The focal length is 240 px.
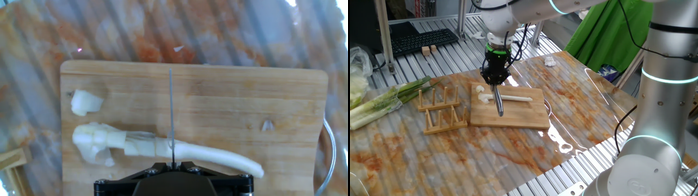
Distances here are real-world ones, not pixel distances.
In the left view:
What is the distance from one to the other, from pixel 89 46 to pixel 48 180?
19.7 cm

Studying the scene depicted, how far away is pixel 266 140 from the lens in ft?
1.036

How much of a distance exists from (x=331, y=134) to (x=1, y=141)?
44.8 centimetres

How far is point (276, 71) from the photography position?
11.99 inches

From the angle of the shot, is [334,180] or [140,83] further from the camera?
[334,180]

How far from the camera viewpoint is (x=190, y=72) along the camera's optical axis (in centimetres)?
30.8

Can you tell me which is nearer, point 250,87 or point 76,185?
point 250,87

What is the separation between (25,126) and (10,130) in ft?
0.072

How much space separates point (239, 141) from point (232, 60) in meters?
0.106

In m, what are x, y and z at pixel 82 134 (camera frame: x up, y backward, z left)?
(-0.040, -0.301, 0.115)

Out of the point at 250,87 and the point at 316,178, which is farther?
the point at 316,178

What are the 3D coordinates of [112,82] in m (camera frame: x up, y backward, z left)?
(0.024, -0.311, 0.081)

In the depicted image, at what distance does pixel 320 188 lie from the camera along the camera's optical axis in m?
0.337

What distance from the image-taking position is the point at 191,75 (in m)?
0.309

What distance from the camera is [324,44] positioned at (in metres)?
0.317

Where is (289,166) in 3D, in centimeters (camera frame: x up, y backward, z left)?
(-8.4, -32.0, -14.7)

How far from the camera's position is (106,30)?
320mm

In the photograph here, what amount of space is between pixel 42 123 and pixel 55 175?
7.5 cm

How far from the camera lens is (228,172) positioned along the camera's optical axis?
32.1 centimetres

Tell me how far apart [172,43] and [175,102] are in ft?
0.254

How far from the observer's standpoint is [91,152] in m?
0.304
